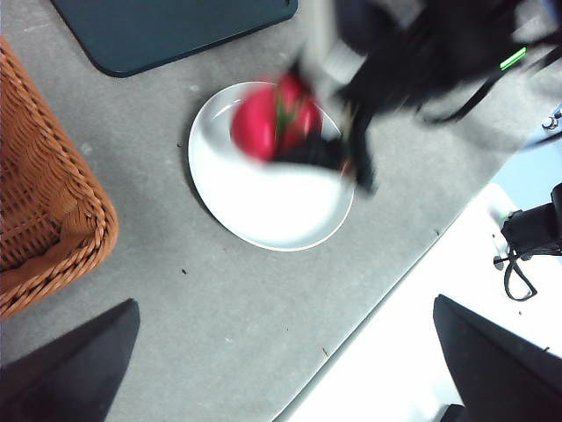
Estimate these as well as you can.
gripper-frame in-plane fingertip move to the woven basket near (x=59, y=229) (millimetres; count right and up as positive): -179, -51
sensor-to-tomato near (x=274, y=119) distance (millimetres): 293
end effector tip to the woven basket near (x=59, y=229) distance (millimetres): 261
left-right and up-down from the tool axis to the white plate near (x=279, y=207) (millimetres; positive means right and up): -9, -70
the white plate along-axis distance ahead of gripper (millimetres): 285
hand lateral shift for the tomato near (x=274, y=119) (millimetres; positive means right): -11
